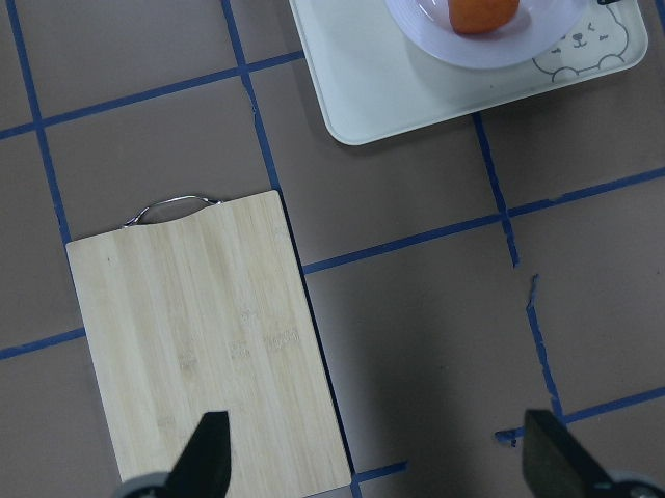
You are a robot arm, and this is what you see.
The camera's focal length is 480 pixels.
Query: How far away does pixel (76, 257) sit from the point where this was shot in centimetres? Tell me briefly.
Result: 53.2 centimetres from the camera.
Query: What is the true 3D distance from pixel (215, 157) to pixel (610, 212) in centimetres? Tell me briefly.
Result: 44.5 centimetres
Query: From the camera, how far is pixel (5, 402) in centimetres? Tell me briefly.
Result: Roughly 53.1 centimetres from the viewpoint.
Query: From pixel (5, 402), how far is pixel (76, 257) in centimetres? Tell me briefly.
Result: It comes to 17.8 centimetres.
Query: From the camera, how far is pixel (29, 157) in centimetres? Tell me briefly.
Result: Its depth is about 54.1 centimetres.
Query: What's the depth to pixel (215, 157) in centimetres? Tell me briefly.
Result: Depth: 54.2 centimetres.
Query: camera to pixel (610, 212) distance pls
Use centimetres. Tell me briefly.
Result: Maybe 53.5 centimetres.
